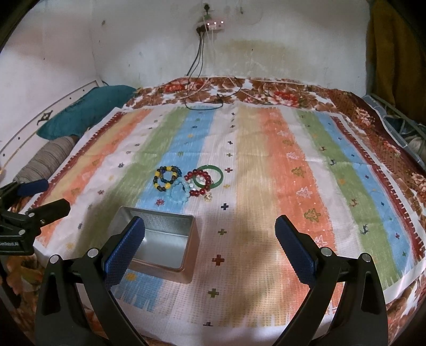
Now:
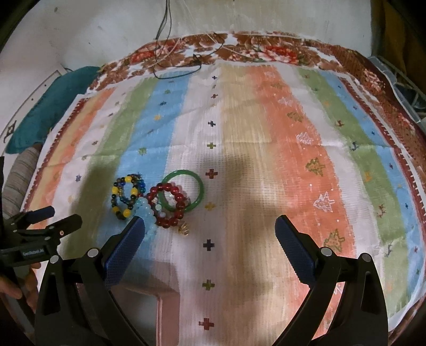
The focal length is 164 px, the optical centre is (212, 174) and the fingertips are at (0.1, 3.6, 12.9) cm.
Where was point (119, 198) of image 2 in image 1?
[160, 179]
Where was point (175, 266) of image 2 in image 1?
[199, 220]
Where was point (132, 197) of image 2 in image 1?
[172, 177]
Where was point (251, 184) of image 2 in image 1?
[253, 176]
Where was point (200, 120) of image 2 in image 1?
[222, 140]
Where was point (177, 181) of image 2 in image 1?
[206, 170]
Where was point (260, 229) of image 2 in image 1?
[258, 201]
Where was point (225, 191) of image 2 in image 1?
[237, 179]
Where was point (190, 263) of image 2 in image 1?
[210, 219]
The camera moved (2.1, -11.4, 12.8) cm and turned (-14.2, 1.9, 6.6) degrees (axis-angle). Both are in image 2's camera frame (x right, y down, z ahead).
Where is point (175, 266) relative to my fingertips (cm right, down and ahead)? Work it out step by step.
Match in image 1: (199, 220)
Lens distortion: too large to triangulate
Estimated depth ≈ 19.6 cm
Right of the camera ≈ -5.0 cm
Down from the camera ≈ 12.8 cm
Offset = (right, down, depth) - fingertips = (-5.0, 12.8, 19.6) - (0.1, 3.6, 12.9) = (-5.1, 9.2, 6.7) cm
Between the fingers? no
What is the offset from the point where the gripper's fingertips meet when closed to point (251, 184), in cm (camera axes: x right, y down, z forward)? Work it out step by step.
Match in image 1: (253, 176)
Lens distortion: small
Corrected for the turn = (253, 176) rotated by (14.2, -1.9, -6.6) degrees = (246, 130)
Disparity in y = 130 - 184 = -54 px
Pixels from centre = 130 - 174 = -44 px
Depth = (focal length × move down - pixels from centre × move ahead) / disparity = (164 × (-11.4) - (-44) × 12.8) / (-54) = (-1869.6 - (-563.2)) / (-54) = -1306.4 / (-54) = 24.2 cm
Right of the camera = (x - centre x) × depth / focal length = (251 - 212) × 24.2 / 164 = 5.8 cm
Down from the camera = (y - centre y) × depth / focal length = (184 - 174) × 24.2 / 164 = 1.5 cm
Offset = (right, down, depth) - fingertips = (5.8, 1.5, 24.2) - (0.1, 3.6, 12.9) = (5.7, -2.1, 11.3) cm
Between the fingers? no
